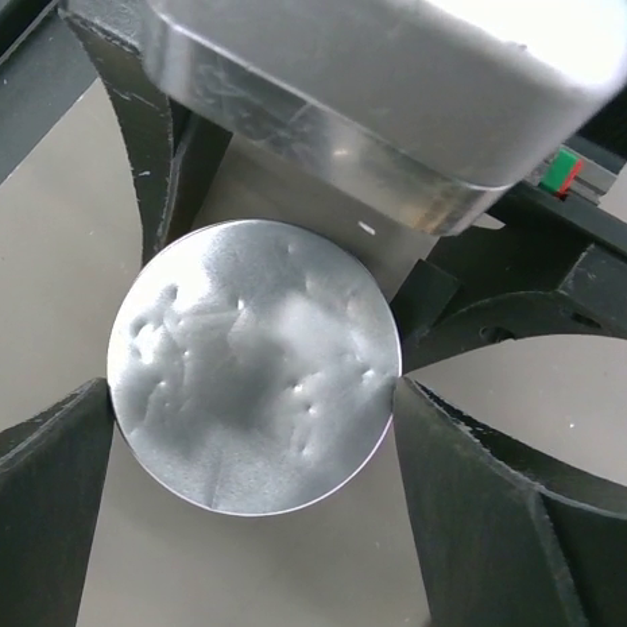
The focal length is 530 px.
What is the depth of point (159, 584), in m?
0.208
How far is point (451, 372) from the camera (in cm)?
21.7
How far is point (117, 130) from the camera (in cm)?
20.4
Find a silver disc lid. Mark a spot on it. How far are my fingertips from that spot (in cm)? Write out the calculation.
Where the fingertips would meet: pixel (254, 397), depth ≈ 14.9 cm
Silver disc lid: pixel (255, 355), depth ≈ 14.1 cm
Ahead = object depth − fingertip depth = 14.1 − 14.9 = -0.8 cm
Right of the fingertips ≈ 0.0 cm
Down from the fingertips ≈ -1.2 cm
Distance = √(ahead² + right² + down²) = √((-0.8)² + 0.0² + (-1.2)²) = 1.4 cm
